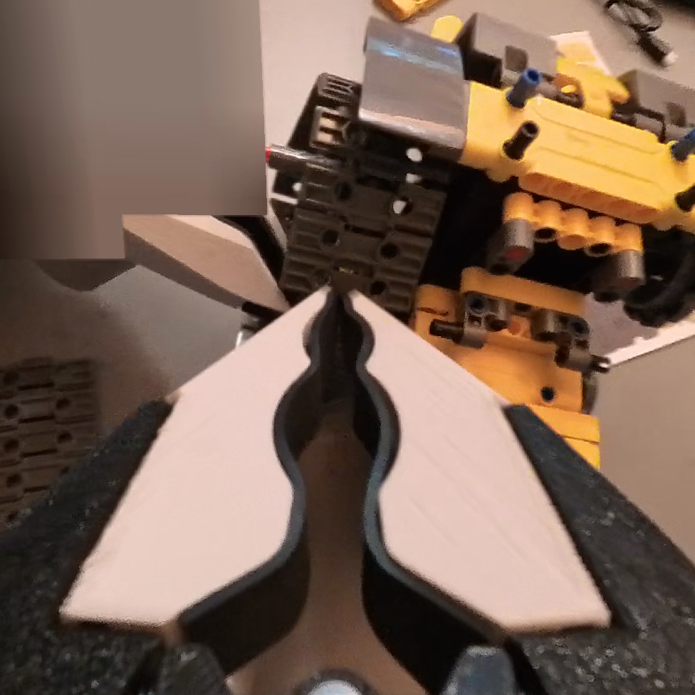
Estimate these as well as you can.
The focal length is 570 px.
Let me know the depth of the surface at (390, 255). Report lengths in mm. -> 155
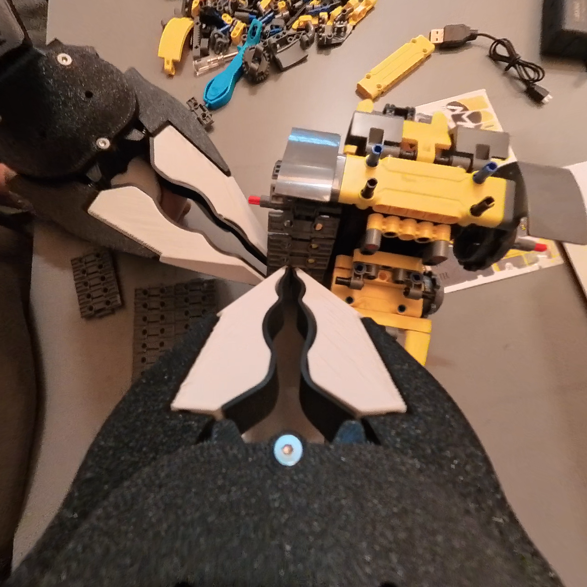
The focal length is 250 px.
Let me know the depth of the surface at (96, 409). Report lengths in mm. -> 217
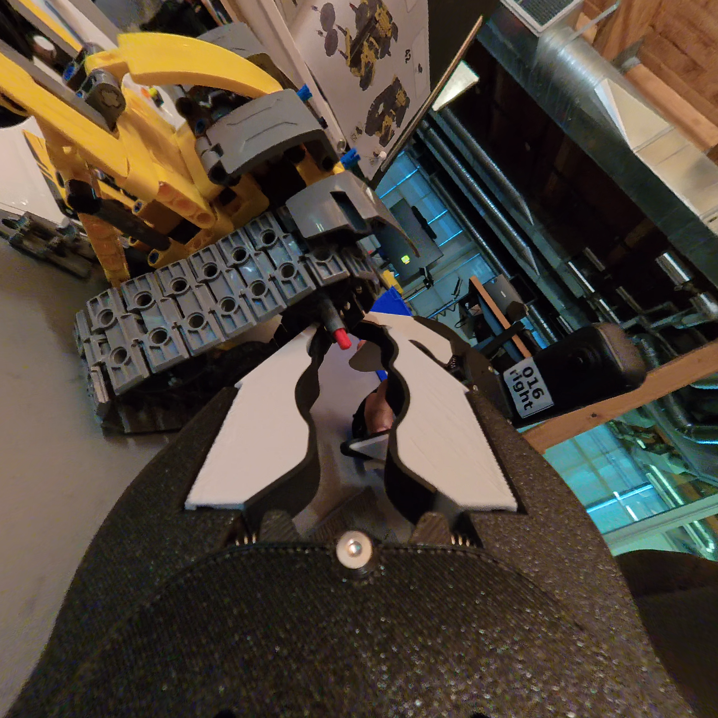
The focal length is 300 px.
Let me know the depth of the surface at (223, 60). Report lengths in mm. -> 90
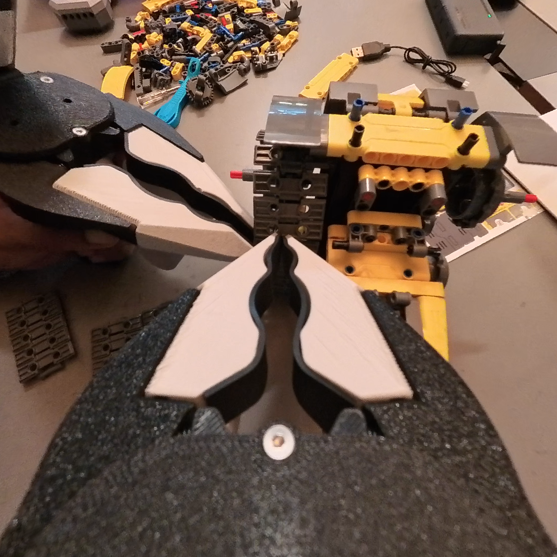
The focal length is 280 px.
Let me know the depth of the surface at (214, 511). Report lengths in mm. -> 46
